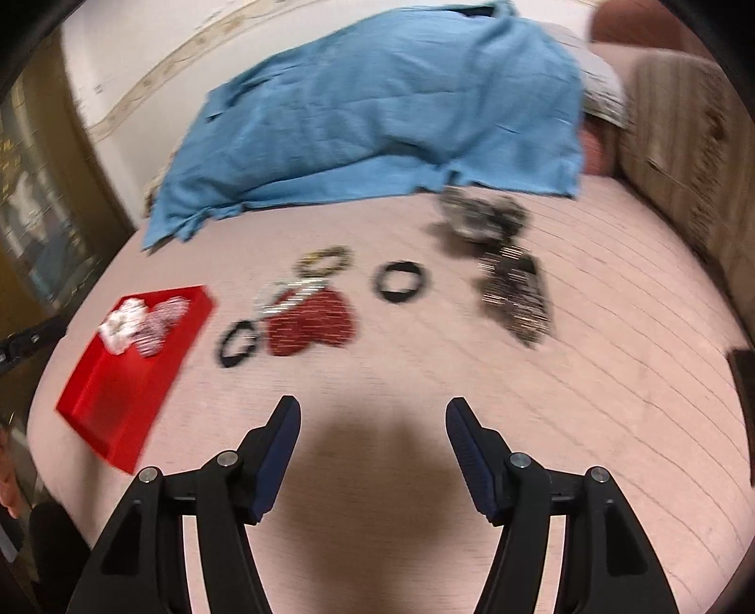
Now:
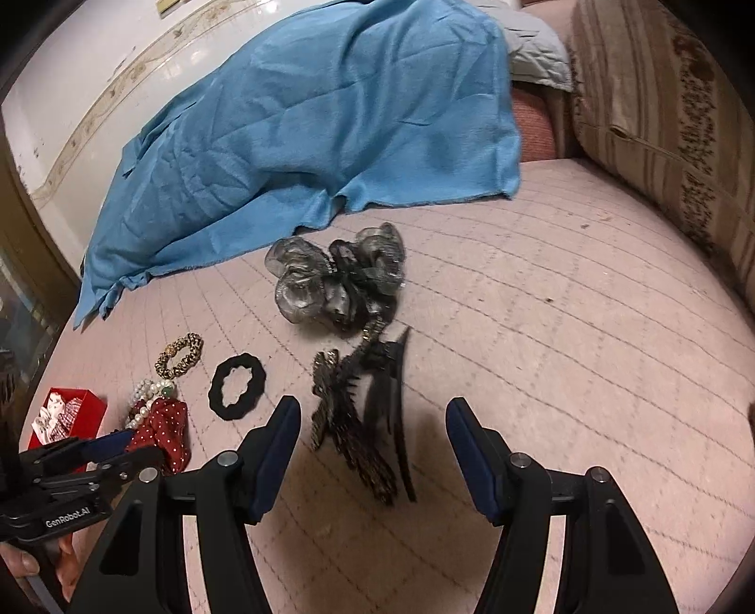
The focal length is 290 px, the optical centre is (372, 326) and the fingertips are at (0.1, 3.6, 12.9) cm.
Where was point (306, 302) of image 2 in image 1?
[478, 230]
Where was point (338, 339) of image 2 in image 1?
[481, 258]
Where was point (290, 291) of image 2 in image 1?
[467, 221]
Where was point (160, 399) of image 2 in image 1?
[310, 290]
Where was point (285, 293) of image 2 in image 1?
[461, 222]
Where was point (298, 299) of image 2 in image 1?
[469, 225]
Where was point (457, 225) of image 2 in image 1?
[538, 208]
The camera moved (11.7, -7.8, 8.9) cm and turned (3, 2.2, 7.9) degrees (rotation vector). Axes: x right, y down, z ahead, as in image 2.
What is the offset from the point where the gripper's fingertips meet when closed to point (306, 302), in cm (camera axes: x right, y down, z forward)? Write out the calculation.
Match in image 1: (478, 230)
Lens distortion: too large to triangulate
Depth ≈ 18.0 cm
Right of the camera = (x − centre x) × depth ÷ focal length = (306 − 372) × 18.0 ÷ 290 = -4.1 cm
Down from the camera = (y − centre y) × depth ÷ focal length = (302 − 326) × 18.0 ÷ 290 = -1.5 cm
From the fingertips = (right, down, depth) − fingertips = (-4.1, -1.5, 18.0) − (0.1, 3.6, 12.9) = (-4.2, -5.1, 5.1) cm
Between the fingers? no
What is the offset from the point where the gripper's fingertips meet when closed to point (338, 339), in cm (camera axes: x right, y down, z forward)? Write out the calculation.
Match in image 1: (481, 258)
Lens distortion: small
Corrected for the turn = (481, 258) rotated by (-3, -2.2, -7.9) degrees = (458, 261)
Parallax in x = 458 − 338 = 120 px
Pixels from centre = 458 − 372 = 86 px
Depth = (focal length × move right − pixels from centre × move ahead) ÷ parallax = (290 × 11.7 − 86 × 8.9) ÷ 120 = (3393 − 765.4) ÷ 120 = 2627.6 ÷ 120 = 21.9 cm
Right of the camera = (x − centre x) × depth ÷ focal length = (338 − 372) × 21.9 ÷ 290 = -2.6 cm
Down from the camera = (y − centre y) × depth ÷ focal length = (339 − 326) × 21.9 ÷ 290 = 1.0 cm
From the fingertips = (right, down, depth) − fingertips = (-2.6, 1.0, 21.9) − (0.1, 3.6, 12.9) = (-2.7, -2.6, 9.0) cm
Between the fingers? no
